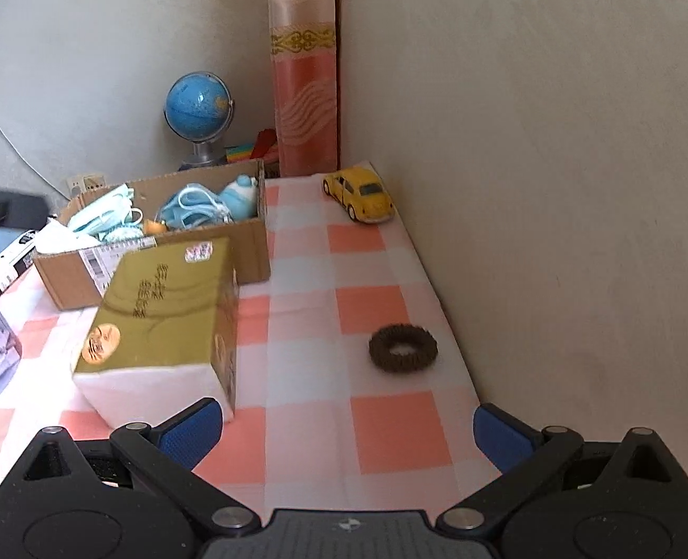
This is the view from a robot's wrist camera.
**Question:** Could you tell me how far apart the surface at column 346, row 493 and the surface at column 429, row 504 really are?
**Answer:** 4.7 cm

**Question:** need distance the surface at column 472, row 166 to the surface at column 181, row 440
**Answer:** 23.6 cm

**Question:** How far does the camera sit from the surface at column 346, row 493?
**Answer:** 19.3 cm

